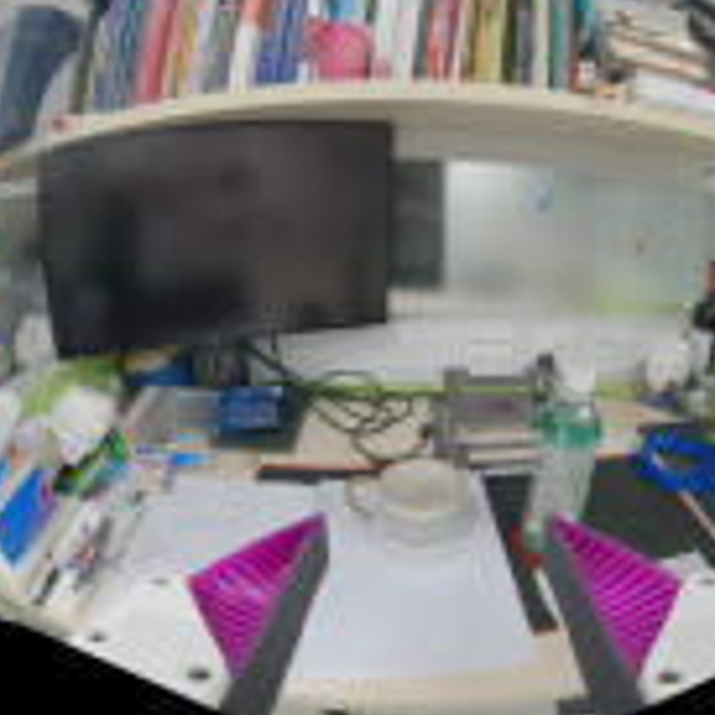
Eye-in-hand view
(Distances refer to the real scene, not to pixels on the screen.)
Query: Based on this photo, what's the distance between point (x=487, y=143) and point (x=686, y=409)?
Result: That's roughly 58.1 centimeters.
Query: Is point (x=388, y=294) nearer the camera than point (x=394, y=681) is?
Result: nope
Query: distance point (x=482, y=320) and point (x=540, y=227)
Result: About 19.3 centimeters.
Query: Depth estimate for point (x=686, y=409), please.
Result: Approximately 65.2 centimeters.
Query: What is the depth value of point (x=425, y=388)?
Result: Roughly 81.2 centimeters from the viewpoint.
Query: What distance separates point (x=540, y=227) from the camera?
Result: Roughly 71.5 centimeters.
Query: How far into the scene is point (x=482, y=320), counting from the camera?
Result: I'd estimate 75.8 centimeters.
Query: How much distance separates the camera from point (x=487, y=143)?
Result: About 66.0 centimeters from the camera.
